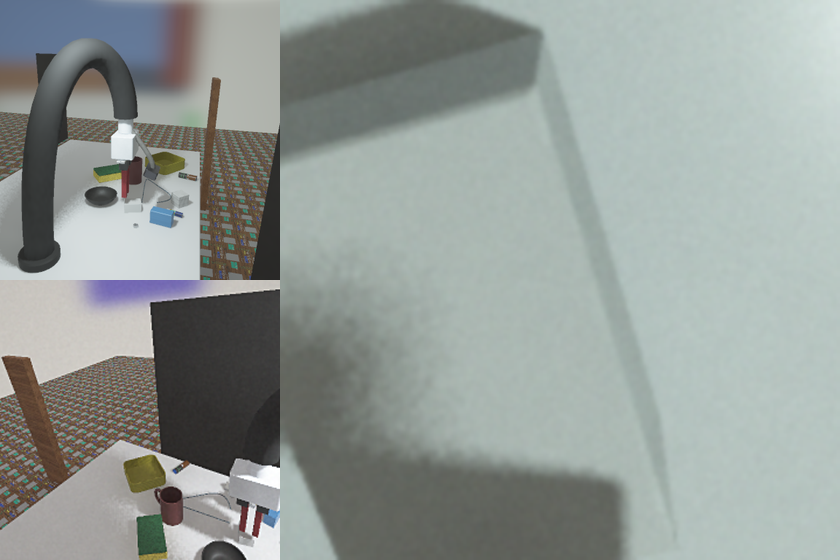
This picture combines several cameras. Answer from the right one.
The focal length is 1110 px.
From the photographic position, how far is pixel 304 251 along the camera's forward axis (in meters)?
0.104

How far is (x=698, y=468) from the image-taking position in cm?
14.6

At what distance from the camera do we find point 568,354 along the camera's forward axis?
0.108 m

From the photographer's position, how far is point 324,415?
111 mm

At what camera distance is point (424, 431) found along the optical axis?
0.111 m
